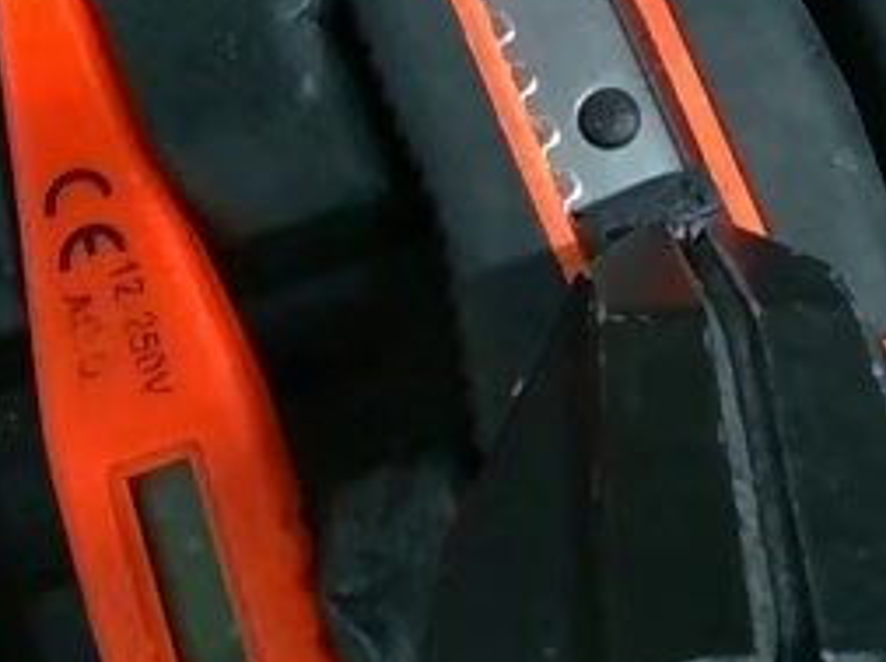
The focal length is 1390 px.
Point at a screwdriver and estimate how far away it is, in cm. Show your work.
Location: (169, 460)
Endpoints: (40, 385), (244, 334)
Size in the image = √((244 - 40)² + (385 - 334)²) = 210 px
Actual size ≈ 1.6 cm
Distance = focal length · actual size / size in the image = 1390 · 1.6 / 210 = 10.6 cm
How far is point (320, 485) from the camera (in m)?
0.109
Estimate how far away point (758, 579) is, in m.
0.061
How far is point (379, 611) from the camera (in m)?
0.101
